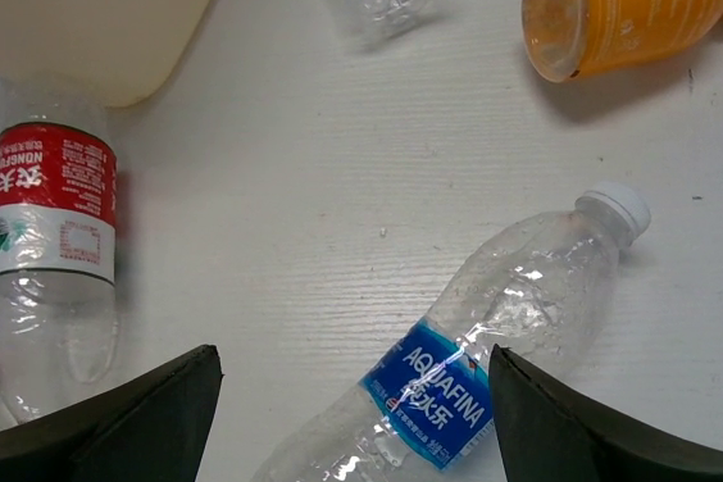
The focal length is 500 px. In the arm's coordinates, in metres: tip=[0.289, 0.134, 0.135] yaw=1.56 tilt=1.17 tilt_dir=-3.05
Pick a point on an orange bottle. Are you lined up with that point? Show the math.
Orange bottle: at (583, 32)
Going straight down, the gripper lands at: (392, 383)
Offset right in the picture ≈ 0.089 m
Offset up in the picture ≈ 0.157 m
Picture right, in the arm's axes = (cos(yaw), sin(yaw)) = (cos(1.56), sin(1.56)) = (0.011, 1.000)
Picture up, in the arm's axes = (-sin(yaw), cos(yaw)) = (-1.000, 0.011)
Move = offset right * picture right + offset up * picture up = 0.089 * (0.011, 1.000) + 0.157 * (-1.000, 0.011) = (-0.156, 0.091) m
Target = tip + move = (0.289, 0.134) + (-0.156, 0.091) = (0.133, 0.225) m
Distance to move = sqrt((-0.156)^2 + 0.091^2) = 0.181 m
Lined up (within 0.02 m)? 0.181 >= 0.02, so no
